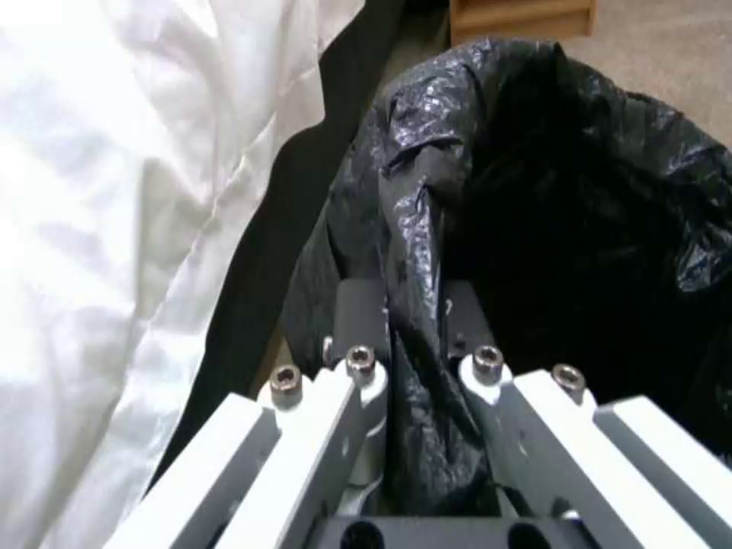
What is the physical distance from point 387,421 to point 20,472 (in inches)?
5.32

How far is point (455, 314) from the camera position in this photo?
10.7cm

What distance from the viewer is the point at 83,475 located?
0.524ft

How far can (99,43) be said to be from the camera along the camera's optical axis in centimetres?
16.2

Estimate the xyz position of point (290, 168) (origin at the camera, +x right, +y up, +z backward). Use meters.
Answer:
(-0.084, 0.091, -0.423)

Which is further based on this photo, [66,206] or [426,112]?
[66,206]

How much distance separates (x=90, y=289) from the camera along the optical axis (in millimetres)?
158

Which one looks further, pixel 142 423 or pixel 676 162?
pixel 142 423

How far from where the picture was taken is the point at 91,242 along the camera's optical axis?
0.523 feet

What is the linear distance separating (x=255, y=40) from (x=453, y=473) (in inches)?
9.52

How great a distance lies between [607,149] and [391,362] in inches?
4.77

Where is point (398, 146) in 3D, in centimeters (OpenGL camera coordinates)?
(1.0, 2.9, -11.0)

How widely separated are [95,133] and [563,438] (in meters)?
0.19

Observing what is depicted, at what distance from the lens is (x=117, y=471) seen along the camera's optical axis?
0.17 meters

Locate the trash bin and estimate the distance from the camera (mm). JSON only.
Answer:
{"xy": [580, 198], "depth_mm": 164}

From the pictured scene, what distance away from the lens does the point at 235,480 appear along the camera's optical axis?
2.87 inches

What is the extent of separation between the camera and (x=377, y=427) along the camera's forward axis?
0.09 meters

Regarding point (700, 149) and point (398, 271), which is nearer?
point (398, 271)
